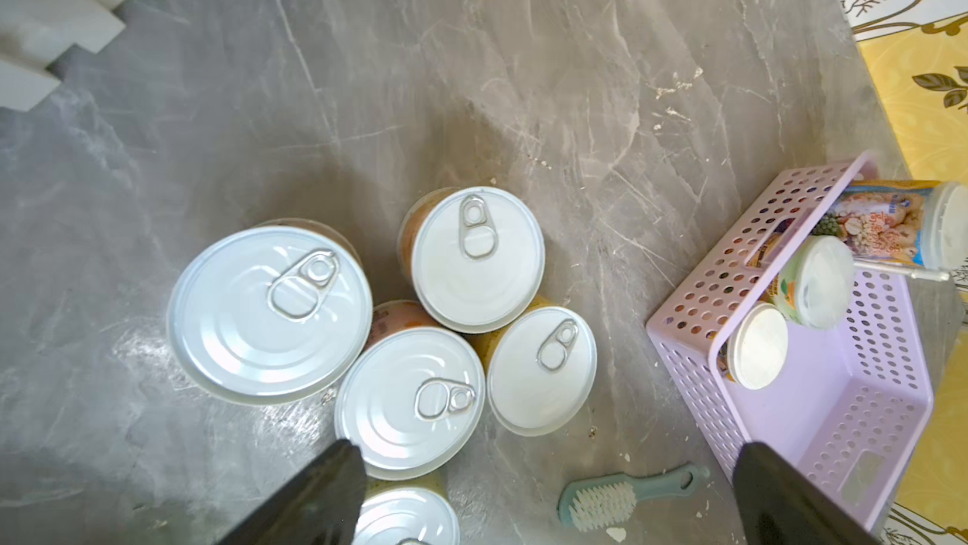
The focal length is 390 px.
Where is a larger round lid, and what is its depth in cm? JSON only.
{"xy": [268, 316], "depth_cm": 17.1}
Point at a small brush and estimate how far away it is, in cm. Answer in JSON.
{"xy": [596, 501], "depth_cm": 32.8}
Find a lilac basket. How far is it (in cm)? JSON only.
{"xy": [842, 414], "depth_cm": 50.2}
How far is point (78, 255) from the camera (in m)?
0.18
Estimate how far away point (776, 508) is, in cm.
7.9
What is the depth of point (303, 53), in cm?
21.8
